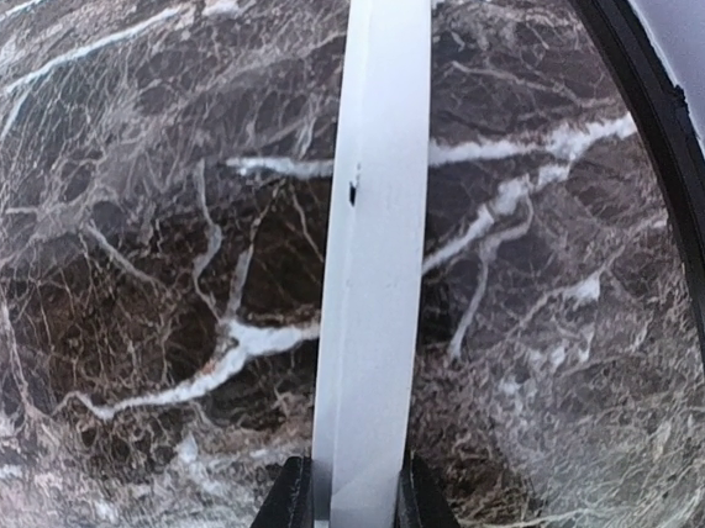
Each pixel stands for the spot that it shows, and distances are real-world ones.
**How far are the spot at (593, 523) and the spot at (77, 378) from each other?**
Estimated: 16.2cm.

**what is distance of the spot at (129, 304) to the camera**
10.7cm, roughly.

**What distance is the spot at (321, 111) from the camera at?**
Approximately 10.7cm.

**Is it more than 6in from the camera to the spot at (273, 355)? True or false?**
False

